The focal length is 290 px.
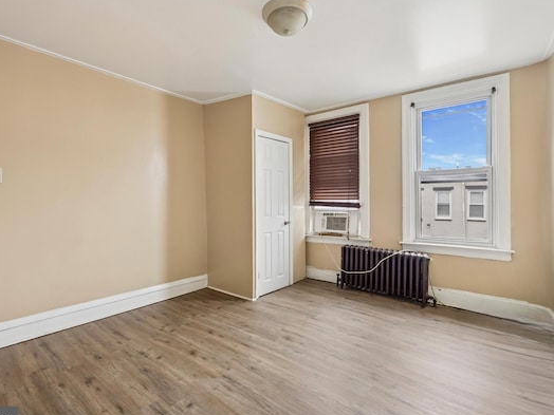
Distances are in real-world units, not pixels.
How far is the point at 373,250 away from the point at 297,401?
2.41m

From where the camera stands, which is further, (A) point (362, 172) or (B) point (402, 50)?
(A) point (362, 172)

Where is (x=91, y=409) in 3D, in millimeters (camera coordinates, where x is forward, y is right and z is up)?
(1811, -1138, -1241)

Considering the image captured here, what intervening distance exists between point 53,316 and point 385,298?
144 inches

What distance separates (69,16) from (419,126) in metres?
3.73

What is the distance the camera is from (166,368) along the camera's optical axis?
7.38 ft

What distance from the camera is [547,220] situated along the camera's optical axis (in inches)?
110

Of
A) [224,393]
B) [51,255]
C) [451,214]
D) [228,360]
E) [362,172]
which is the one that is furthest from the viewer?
[362,172]

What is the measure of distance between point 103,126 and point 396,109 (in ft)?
11.7

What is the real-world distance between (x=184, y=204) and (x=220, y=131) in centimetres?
113

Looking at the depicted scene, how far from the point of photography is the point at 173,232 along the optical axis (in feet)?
12.8

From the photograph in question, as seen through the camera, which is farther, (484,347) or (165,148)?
(165,148)

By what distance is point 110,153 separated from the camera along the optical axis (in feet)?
10.7

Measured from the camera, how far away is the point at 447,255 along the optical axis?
3.44 metres

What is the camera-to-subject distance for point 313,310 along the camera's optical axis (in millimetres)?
3328

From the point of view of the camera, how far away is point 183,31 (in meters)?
2.37

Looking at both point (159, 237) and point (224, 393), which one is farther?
point (159, 237)

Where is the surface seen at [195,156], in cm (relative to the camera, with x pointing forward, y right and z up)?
(416, -117, 73)

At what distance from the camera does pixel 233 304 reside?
358 cm

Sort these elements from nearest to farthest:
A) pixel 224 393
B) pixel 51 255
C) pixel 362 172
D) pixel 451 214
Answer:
pixel 224 393 < pixel 51 255 < pixel 451 214 < pixel 362 172

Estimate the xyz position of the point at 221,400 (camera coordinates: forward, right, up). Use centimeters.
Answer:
(187, -35, -124)

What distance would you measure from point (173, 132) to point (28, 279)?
2236mm

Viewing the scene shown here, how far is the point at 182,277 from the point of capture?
399 centimetres
